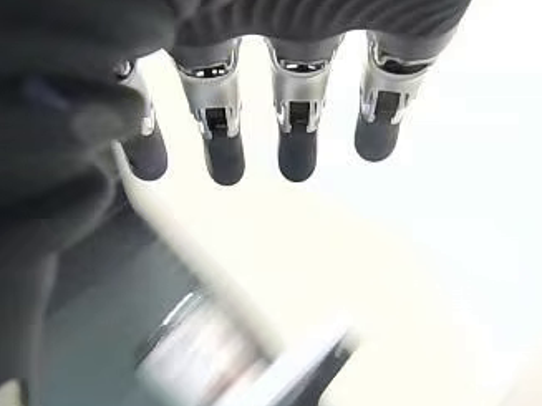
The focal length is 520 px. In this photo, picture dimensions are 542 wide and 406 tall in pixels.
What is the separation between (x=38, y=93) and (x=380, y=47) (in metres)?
0.07

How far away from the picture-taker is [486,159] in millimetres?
727

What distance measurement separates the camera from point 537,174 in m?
0.72

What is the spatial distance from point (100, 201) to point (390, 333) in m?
0.69

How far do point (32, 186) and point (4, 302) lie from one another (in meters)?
0.01

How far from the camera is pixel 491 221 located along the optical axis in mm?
751

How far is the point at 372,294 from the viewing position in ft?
2.36

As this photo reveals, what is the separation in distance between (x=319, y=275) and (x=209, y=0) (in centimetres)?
68.2

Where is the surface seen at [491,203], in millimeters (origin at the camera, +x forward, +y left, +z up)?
(742, -317, 0)

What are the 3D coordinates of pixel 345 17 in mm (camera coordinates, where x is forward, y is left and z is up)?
(79, -11, 28)

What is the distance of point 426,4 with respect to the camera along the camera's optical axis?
0.08 meters

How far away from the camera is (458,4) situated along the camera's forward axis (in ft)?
0.26

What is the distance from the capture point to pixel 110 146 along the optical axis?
0.215 ft

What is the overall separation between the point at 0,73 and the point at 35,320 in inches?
1.23

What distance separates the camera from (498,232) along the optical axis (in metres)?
0.76

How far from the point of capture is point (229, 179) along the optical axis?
0.20 metres

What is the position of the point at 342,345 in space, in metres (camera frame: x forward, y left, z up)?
(0.408, -0.056, -0.113)
